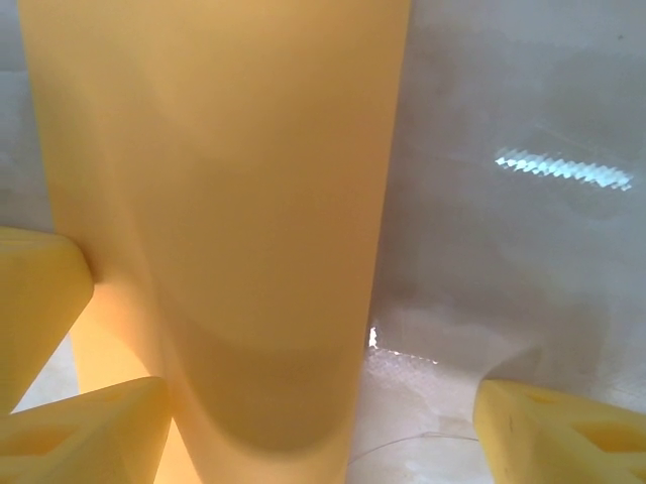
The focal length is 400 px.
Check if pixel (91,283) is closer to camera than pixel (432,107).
No.

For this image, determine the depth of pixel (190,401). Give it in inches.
4.1 inches.

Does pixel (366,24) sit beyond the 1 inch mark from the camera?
Yes.

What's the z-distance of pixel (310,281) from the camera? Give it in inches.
3.5 inches.

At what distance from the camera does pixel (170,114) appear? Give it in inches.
3.3 inches.

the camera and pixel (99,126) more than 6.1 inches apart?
No.

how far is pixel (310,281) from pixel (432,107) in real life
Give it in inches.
1.7 inches.

